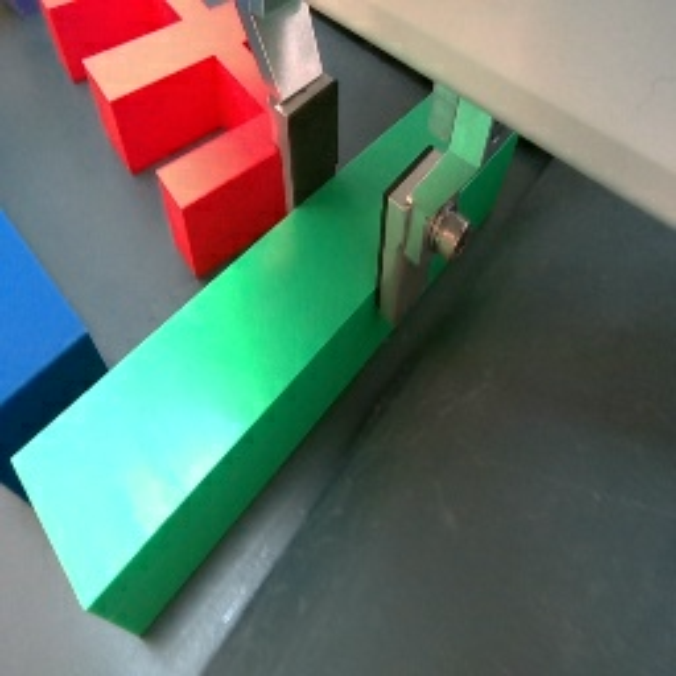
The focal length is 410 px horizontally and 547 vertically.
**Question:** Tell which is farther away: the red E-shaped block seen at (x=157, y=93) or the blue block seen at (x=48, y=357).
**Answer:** The red E-shaped block.

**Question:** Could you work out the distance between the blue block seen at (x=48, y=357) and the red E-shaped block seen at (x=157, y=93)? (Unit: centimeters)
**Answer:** 11.7 cm.

